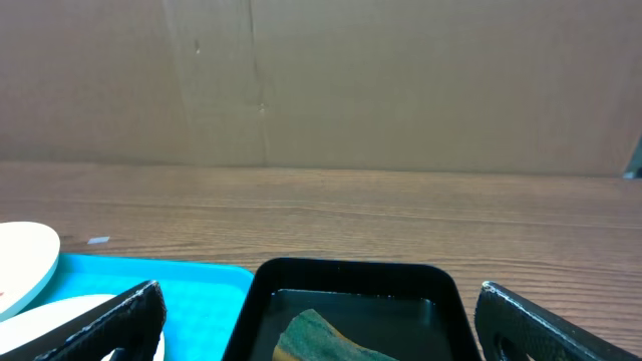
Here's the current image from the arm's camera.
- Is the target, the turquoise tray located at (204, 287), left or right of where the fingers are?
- left
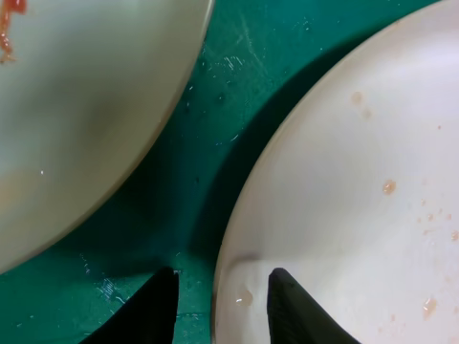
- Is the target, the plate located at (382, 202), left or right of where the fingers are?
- right
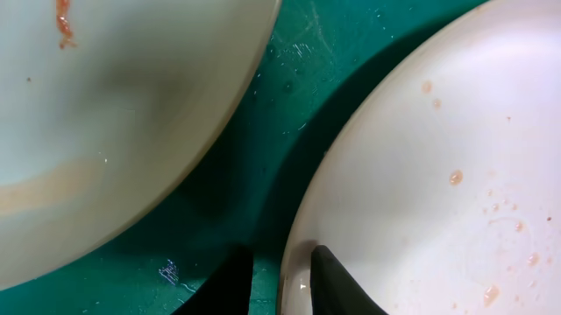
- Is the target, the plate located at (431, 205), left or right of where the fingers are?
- right
